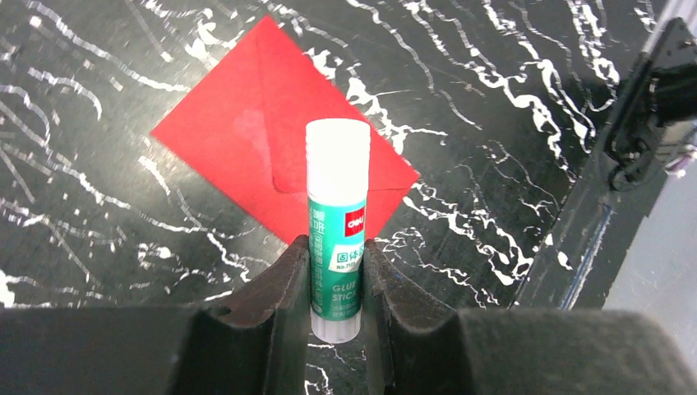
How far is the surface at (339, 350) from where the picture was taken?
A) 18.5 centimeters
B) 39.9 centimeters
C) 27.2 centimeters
C
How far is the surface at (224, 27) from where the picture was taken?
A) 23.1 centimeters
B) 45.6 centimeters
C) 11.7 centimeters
A
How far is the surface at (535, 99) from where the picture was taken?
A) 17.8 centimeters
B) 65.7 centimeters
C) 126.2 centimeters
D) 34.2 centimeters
D
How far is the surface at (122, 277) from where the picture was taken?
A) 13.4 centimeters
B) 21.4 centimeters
B
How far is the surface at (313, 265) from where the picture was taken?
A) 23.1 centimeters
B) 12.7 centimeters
B
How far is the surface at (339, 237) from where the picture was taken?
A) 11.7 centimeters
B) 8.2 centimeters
A
